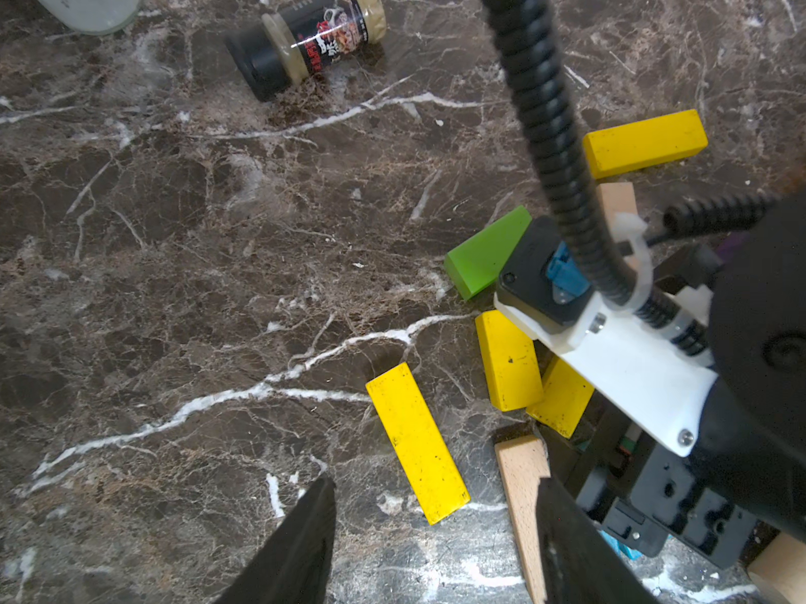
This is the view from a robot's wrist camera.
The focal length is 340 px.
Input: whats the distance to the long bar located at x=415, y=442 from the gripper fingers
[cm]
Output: From the end effector fingertips to the long bar located at x=415, y=442 it is 12.4 cm.
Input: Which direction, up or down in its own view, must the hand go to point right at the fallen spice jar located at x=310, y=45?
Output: In the wrist camera image, pointing straight at the fallen spice jar located at x=310, y=45 requires the gripper to move up.
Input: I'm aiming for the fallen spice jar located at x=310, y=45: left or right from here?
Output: To center on the fallen spice jar located at x=310, y=45, the arm must translate left.
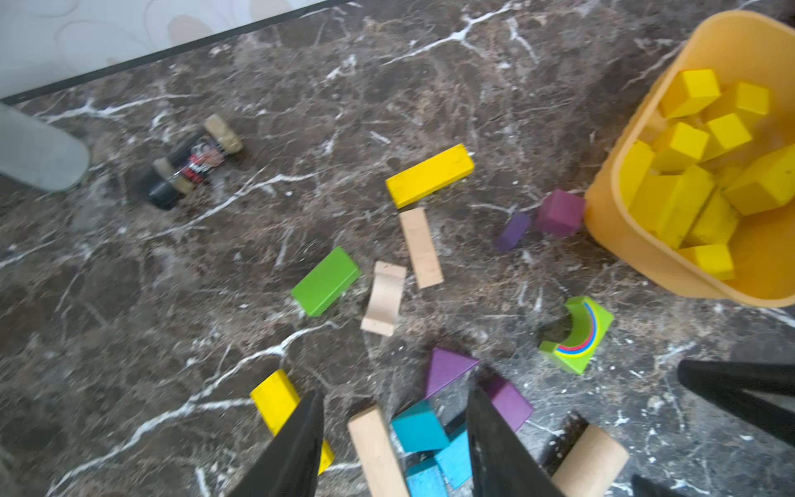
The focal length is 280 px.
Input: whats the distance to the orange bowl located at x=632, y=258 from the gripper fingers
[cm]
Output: From the end effector fingertips to the orange bowl located at x=632, y=258 it is 27.4 cm.
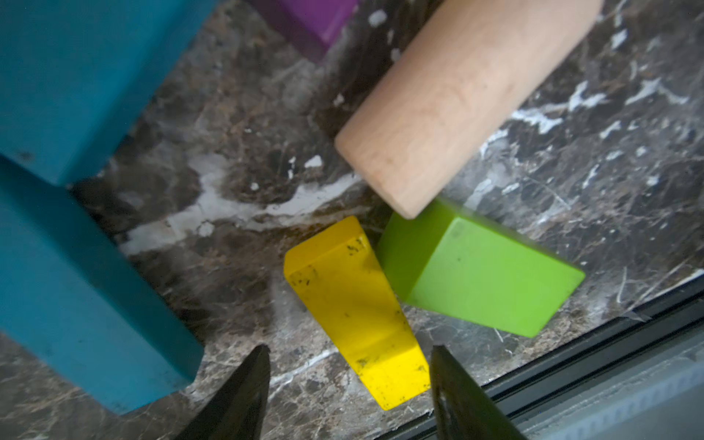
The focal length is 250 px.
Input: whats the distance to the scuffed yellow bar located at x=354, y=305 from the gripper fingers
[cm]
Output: From the end effector fingertips to the scuffed yellow bar located at x=354, y=305 it is 2.2 cm.
